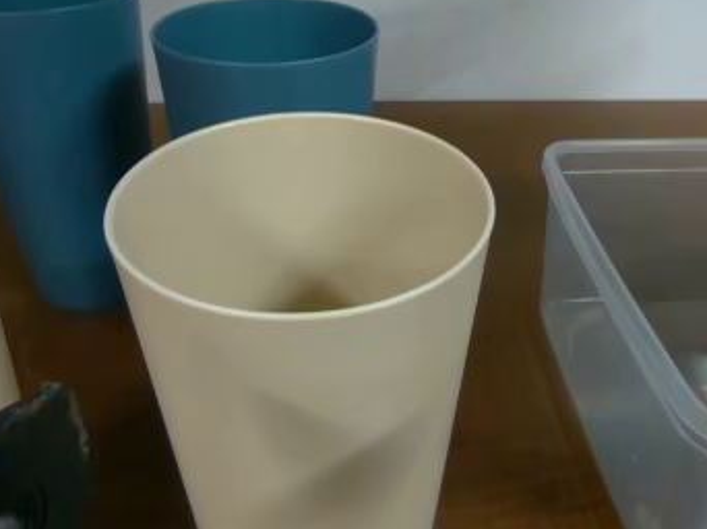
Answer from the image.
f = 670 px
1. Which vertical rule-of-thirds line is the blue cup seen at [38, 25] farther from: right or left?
right
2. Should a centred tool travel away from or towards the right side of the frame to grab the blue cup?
away from
